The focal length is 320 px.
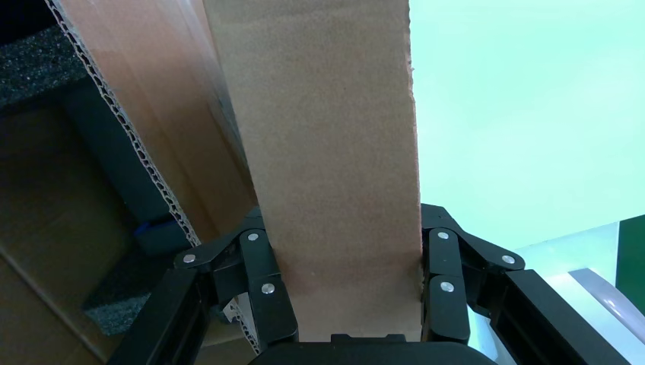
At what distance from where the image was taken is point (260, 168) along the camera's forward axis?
0.107 meters

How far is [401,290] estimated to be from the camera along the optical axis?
0.402 ft

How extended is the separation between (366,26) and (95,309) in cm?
44.0

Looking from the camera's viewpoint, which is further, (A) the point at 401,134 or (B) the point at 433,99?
(B) the point at 433,99

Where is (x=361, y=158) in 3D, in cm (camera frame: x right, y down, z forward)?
(1.4, -0.8, 10.5)

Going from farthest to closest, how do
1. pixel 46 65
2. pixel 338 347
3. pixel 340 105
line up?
1. pixel 46 65
2. pixel 340 105
3. pixel 338 347

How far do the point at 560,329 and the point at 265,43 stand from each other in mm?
107

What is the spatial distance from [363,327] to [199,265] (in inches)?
2.67

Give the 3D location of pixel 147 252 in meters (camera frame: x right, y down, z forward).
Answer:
(-0.238, 0.098, 0.459)

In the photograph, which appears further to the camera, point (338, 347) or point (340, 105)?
point (340, 105)

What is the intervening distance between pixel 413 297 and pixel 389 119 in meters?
0.069

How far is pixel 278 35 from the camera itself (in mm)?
92

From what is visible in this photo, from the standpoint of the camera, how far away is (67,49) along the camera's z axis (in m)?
0.297

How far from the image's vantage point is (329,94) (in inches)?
3.85

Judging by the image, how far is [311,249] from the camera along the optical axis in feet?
0.385

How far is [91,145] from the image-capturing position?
43.3 cm

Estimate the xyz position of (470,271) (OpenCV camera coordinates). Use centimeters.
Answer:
(5.3, 3.1, 11.4)

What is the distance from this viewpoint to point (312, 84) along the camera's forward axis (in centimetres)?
9.7

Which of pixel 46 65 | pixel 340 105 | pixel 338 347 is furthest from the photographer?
pixel 46 65

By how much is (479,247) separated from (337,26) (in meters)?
0.087

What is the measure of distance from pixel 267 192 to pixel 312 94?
3.6cm

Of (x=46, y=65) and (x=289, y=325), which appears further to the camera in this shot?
(x=46, y=65)

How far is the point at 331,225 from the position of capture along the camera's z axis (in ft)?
0.373
